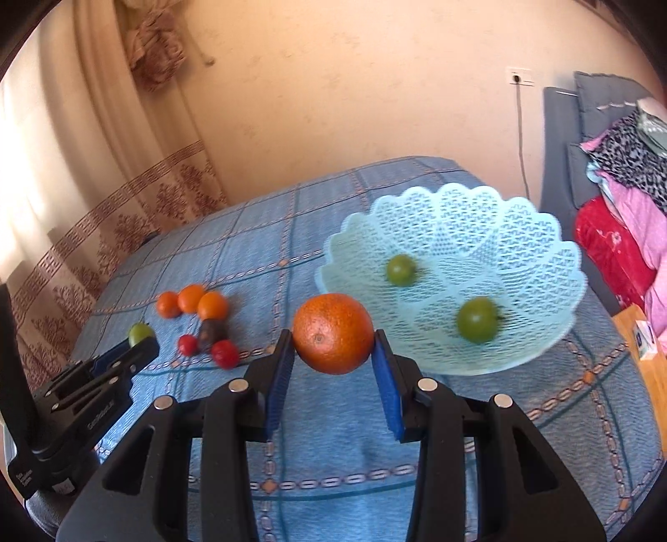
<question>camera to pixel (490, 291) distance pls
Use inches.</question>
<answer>7.6</answer>
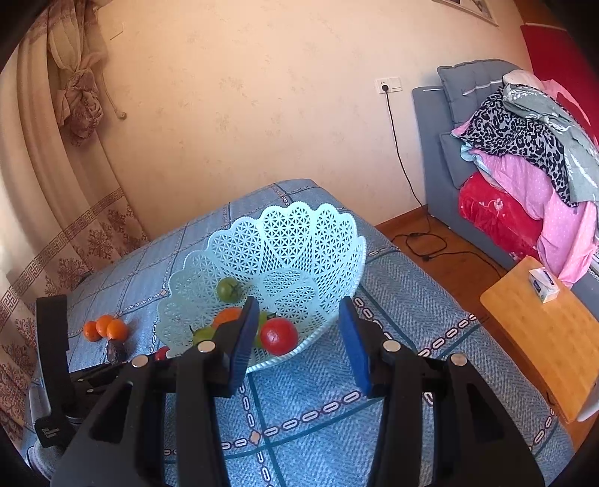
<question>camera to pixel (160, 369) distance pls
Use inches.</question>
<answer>2.6</answer>
